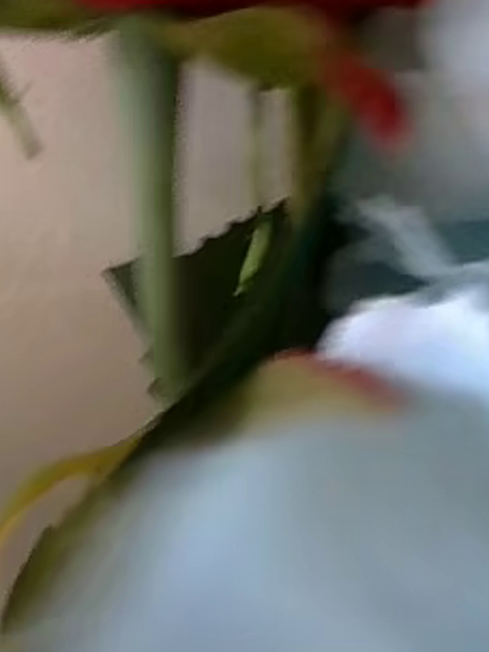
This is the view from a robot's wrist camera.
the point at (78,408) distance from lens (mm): 124
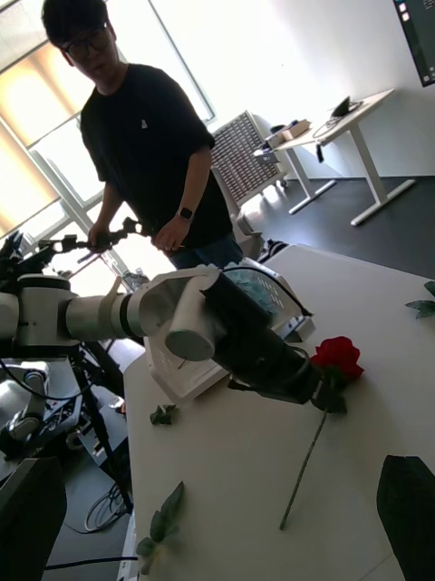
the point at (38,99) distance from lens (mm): 3991
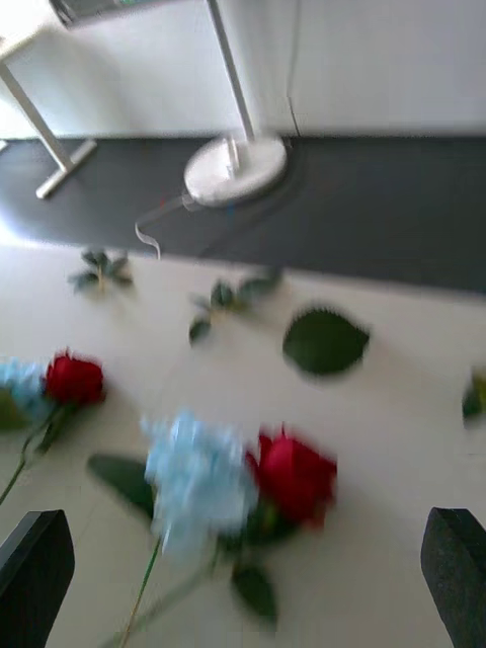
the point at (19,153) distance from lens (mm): 3093
